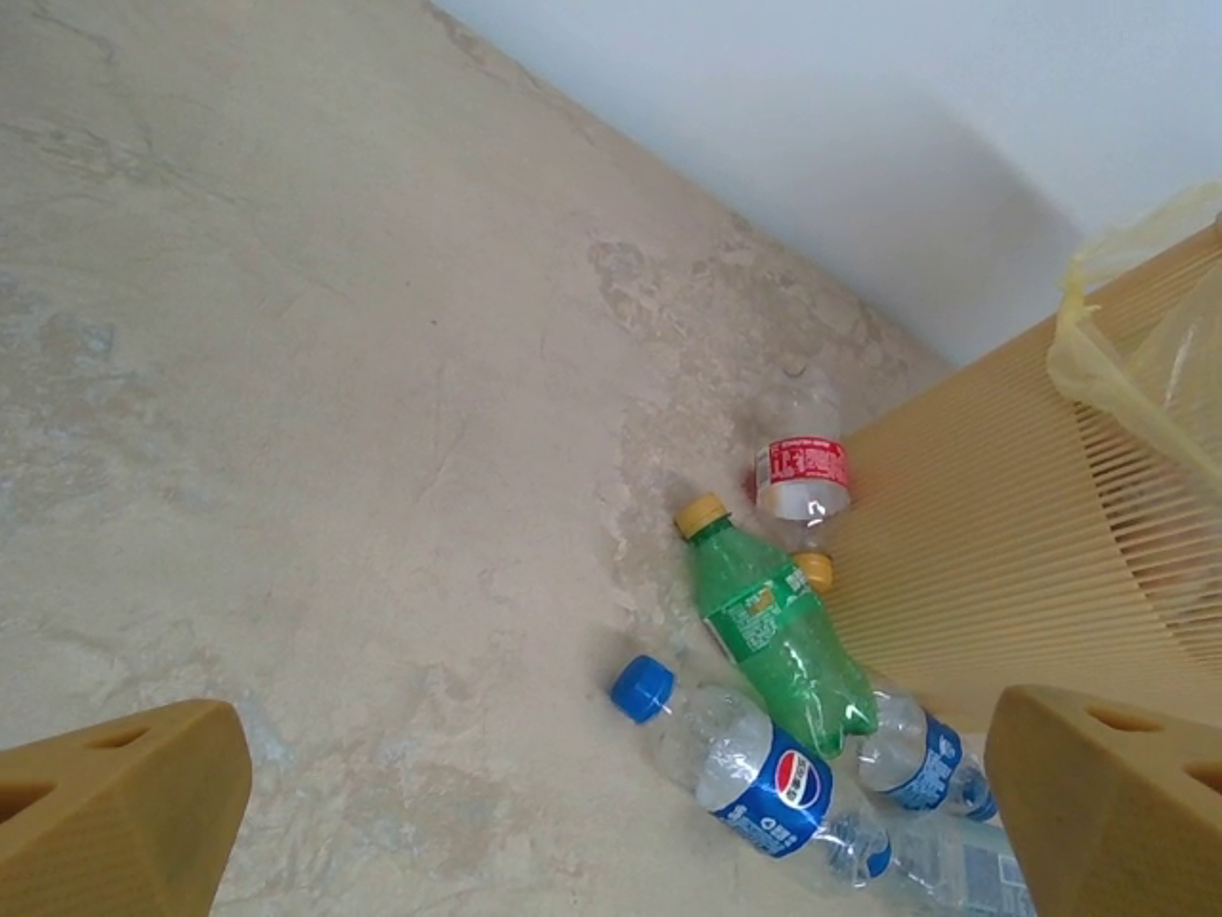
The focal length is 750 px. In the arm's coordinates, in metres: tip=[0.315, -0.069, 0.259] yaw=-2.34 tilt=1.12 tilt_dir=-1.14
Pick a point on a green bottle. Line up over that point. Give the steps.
Green bottle: at (757, 602)
Spot straight below the gripper: (198, 830)
Offset right in the image ≈ 0.247 m
Offset up in the image ≈ 0.125 m
Image right, in the arm's axes = (cos(yaw), sin(yaw)) = (cos(-2.34), sin(-2.34)) = (-0.696, -0.718)
Image up, in the arm's axes = (-sin(yaw), cos(yaw)) = (0.718, -0.696)
Move = offset right × image right + offset up × image up = 0.247 × (-0.696, -0.718) + 0.125 × (0.718, -0.696) = (-0.082, -0.264) m
Goal = tip + move = (0.315, -0.069) + (-0.082, -0.264) = (0.233, -0.333) m
Distance to move = √((-0.082)² + (-0.264)²) = 0.276 m
Lined up to begin with (within 0.02 m)? 0.276 ≥ 0.02, so no
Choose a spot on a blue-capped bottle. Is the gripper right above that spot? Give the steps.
Blue-capped bottle: at (795, 807)
Spot straight below the gripper: (198, 830)
Offset right in the image ≈ 0.251 m
Offset up in the image ≈ 0.021 m
Image right, in the arm's axes = (cos(yaw), sin(yaw)) = (cos(-2.34), sin(-2.34)) = (-0.696, -0.718)
Image up, in the arm's axes = (-sin(yaw), cos(yaw)) = (0.718, -0.696)
Move = offset right × image right + offset up × image up = 0.251 × (-0.696, -0.718) + 0.021 × (0.718, -0.696) = (-0.160, -0.195) m
Goal = tip + move = (0.315, -0.069) + (-0.160, -0.195) = (0.155, -0.264) m
Distance to move = √((-0.160)² + (-0.195)²) = 0.252 m
Lined up (within 0.02 m)? 0.252 ≥ 0.02, so no
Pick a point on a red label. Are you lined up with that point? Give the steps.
Red label: at (804, 457)
Spot straight below the gripper: (198, 830)
Offset right in the image ≈ 0.292 m
Offset up in the image ≈ 0.229 m
Image right, in the arm's axes = (cos(yaw), sin(yaw)) = (cos(-2.34), sin(-2.34)) = (-0.696, -0.718)
Image up, in the arm's axes = (-sin(yaw), cos(yaw)) = (0.718, -0.696)
Move = offset right × image right + offset up × image up = 0.292 × (-0.696, -0.718) + 0.229 × (0.718, -0.696) = (-0.039, -0.369) m
Goal = tip + move = (0.315, -0.069) + (-0.039, -0.369) = (0.276, -0.438) m
Distance to move = √((-0.039)² + (-0.369)²) = 0.371 m
Lined up (within 0.02 m)? 0.371 ≥ 0.02, so no
